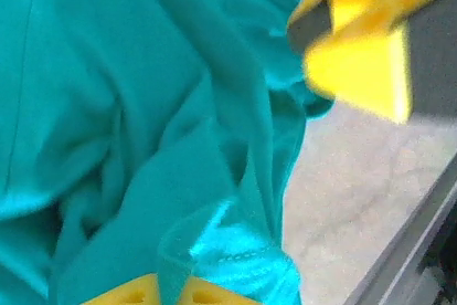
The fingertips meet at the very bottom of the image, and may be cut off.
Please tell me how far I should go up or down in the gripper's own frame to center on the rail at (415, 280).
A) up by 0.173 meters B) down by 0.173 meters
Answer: B
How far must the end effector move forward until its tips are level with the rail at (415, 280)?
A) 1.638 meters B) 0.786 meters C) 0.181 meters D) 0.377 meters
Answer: C
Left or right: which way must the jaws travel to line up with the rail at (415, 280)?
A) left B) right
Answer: B
